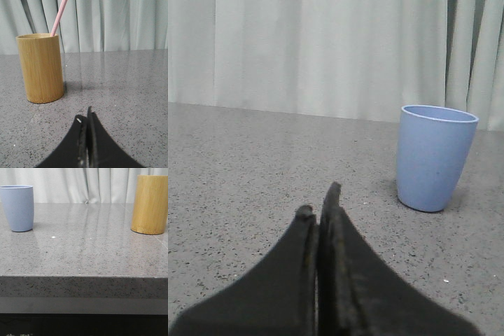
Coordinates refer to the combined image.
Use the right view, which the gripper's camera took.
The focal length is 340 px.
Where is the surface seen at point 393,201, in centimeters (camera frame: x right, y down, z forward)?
(6.5, 3.8, 39.9)

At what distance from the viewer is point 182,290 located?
232 millimetres

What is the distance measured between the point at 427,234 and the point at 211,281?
0.199 metres

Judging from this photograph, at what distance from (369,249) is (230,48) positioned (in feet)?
2.360

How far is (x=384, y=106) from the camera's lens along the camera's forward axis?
0.782m

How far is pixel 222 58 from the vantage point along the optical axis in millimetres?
721

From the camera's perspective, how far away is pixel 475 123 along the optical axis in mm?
339

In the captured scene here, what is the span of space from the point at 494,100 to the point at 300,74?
0.447 metres

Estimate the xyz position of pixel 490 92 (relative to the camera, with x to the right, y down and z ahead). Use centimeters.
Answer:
(35.1, -17.3, 79.2)

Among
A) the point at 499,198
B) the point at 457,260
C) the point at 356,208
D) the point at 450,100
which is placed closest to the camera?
the point at 457,260

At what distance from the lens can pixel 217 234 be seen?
0.978 ft

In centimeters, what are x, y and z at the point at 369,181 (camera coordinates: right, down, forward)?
(4.4, 1.7, 45.1)

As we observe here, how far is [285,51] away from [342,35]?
126 millimetres

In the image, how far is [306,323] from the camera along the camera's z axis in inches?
2.30

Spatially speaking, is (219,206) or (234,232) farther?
(219,206)

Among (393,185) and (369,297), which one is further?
(393,185)

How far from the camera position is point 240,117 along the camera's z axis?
2.279 feet

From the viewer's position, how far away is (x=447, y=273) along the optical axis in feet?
0.930

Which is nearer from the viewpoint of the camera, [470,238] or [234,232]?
[234,232]

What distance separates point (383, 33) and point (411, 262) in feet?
1.849

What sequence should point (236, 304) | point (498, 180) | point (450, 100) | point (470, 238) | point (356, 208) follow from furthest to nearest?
point (450, 100) > point (498, 180) > point (356, 208) > point (470, 238) > point (236, 304)

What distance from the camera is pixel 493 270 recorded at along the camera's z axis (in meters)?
0.295

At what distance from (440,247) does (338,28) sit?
55.0 centimetres
